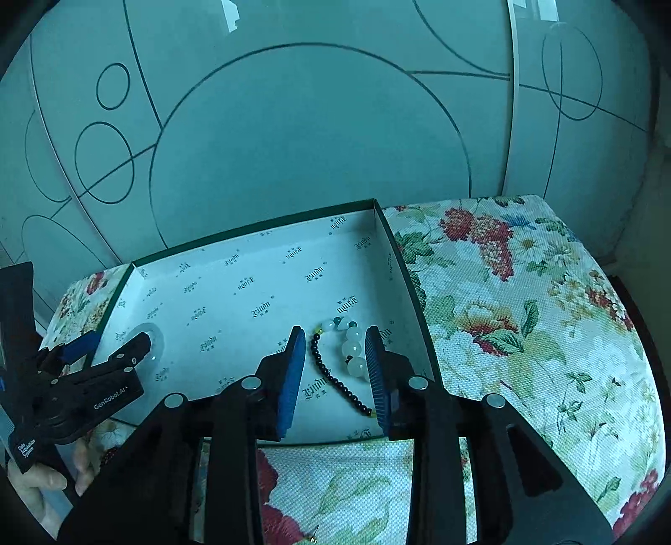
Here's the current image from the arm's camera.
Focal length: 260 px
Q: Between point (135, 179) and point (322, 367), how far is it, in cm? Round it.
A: 38 centimetres.
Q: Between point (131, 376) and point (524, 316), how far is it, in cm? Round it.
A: 30 centimetres.
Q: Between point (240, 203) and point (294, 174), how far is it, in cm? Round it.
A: 9 centimetres.
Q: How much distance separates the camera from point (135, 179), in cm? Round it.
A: 29 centimetres.
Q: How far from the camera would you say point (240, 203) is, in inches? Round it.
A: 13 inches.
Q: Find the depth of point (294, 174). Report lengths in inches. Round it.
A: 12 inches.
